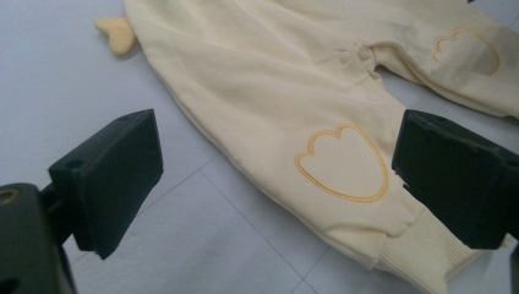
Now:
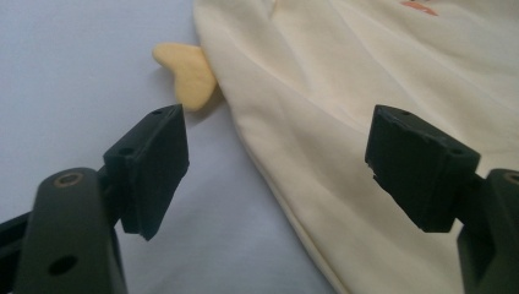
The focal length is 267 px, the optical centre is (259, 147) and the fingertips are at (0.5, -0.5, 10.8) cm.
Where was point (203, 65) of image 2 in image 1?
[127, 27]
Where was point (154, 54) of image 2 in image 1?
[96, 25]
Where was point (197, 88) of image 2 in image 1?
[123, 40]
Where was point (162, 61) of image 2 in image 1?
[100, 29]
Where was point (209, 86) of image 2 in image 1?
[131, 38]
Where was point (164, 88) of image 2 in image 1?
[102, 44]
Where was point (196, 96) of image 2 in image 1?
[123, 44]
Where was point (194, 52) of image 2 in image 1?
[121, 21]
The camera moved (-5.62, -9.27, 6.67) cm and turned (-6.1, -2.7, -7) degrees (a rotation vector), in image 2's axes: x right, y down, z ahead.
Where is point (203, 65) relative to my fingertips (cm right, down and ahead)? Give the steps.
Same point in image 1: (127, 27)
Lens distortion: small
Without the rotation = (127, 27) rotated by (6.1, 2.7, 7) degrees = (153, -21)
Shift in y = -21 - 65 = -86 px
Pixels from centre = -21 - 147 = -168 px
Depth = (focal length × move down - pixels from centre × move ahead) / shift = (267 × (-9.27) - (-168) × 6.67) / (-86) = (-2475.09 - (-1120.56)) / (-86) = -1354.53 / (-86) = 15.8 cm
Right of the camera = (x - centre x) × depth / focal length = (203 - 259) × 15.8 / 267 = -3.3 cm
Down from the camera = (y - centre y) × depth / focal length = (65 - 147) × 15.8 / 267 = -4.9 cm
Offset = (right, down, depth) - fingertips = (-3.3, -4.9, 15.8) - (0.5, -0.5, 10.8) = (-3.8, -4.4, 5.0) cm
Between the fingers? no
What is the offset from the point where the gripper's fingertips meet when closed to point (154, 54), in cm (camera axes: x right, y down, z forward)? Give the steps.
Same point in image 1: (96, 25)
Lens distortion: small
Without the rotation = (96, 25) rotated by (6.1, 2.7, 7) degrees = (122, -27)
Shift in y = -27 - 54 = -81 px
Pixels from centre = -27 - 147 = -174 px
Depth = (focal length × move down - pixels from centre × move ahead) / shift = (267 × (-9.27) - (-174) × 6.67) / (-81) = (-2475.09 - (-1160.58)) / (-81) = -1314.51 / (-81) = 16.2 cm
Right of the camera = (x - centre x) × depth / focal length = (154 - 259) × 16.2 / 267 = -6.4 cm
Down from the camera = (y - centre y) × depth / focal length = (54 - 147) × 16.2 / 267 = -5.6 cm
Offset = (right, down, depth) - fingertips = (-6.4, -5.6, 16.2) - (0.5, -0.5, 10.8) = (-6.9, -5.1, 5.4) cm
Between the fingers? no
